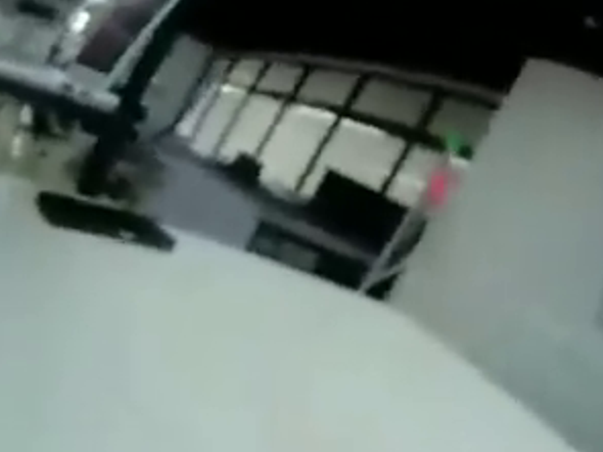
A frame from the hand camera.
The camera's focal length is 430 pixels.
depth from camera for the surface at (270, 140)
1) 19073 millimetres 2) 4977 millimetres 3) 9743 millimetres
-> 2)
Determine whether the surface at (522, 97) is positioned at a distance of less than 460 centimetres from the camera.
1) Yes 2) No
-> 1)
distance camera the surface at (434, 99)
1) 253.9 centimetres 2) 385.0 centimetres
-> 2)
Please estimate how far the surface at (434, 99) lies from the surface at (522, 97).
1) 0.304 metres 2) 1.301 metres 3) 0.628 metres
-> 2)
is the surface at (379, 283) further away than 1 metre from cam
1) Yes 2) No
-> 1)
